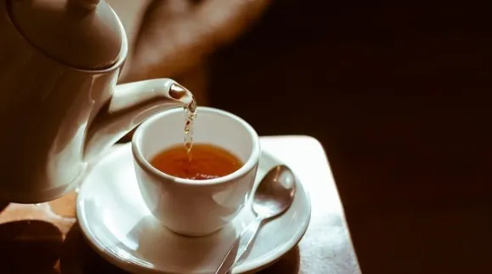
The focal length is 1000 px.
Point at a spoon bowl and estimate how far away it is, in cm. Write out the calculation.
Pixel: (274, 192)
Endpoints: (260, 217), (288, 168)
Span in the image = √((288 - 260)² + (217 - 168)²) = 56 px
Actual span ≈ 4.0 cm
Depth = focal length · actual span / span in the image = 1000 · 4.0 / 56 = 71.4 cm
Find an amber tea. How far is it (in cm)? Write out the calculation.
Pixel: (198, 162)
Endpoints: (150, 161), (242, 162)
Span in the image = √((242 - 150)² + (162 - 161)²) = 92 px
Actual span ≈ 6.4 cm
Depth = focal length · actual span / span in the image = 1000 · 6.4 / 92 = 69.6 cm
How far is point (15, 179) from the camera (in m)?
0.636
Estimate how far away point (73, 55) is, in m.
0.594
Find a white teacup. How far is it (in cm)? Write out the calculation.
Pixel: (195, 194)
Endpoints: (181, 233), (208, 107)
Span in the image = √((208 - 181)² + (233 - 107)²) = 129 px
Actual span ≈ 8.4 cm
Depth = focal length · actual span / span in the image = 1000 · 8.4 / 129 = 65.1 cm
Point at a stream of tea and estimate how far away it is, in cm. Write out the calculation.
Pixel: (189, 127)
Endpoints: (188, 161), (193, 98)
Span in the image = √((193 - 188)² + (161 - 98)²) = 63 px
Actual span ≈ 4.4 cm
Depth = focal length · actual span / span in the image = 1000 · 4.4 / 63 = 69.8 cm
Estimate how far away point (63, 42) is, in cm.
59.0
